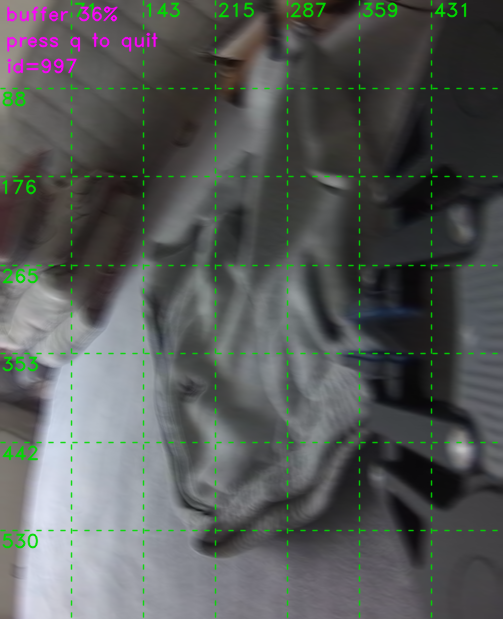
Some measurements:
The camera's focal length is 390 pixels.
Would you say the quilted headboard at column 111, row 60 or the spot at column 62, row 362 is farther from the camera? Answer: the spot at column 62, row 362
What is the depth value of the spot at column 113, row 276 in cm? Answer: Approximately 104.0 centimetres.
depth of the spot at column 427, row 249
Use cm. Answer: Roughly 7.2 centimetres.
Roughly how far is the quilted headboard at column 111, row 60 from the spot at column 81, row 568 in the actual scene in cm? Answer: Close to 129.8 centimetres.
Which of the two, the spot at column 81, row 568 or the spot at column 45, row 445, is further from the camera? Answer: The spot at column 45, row 445, by depth.
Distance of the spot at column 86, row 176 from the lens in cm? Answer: About 106.4 centimetres from the camera.
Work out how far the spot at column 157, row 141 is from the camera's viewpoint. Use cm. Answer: Around 113.1 centimetres.
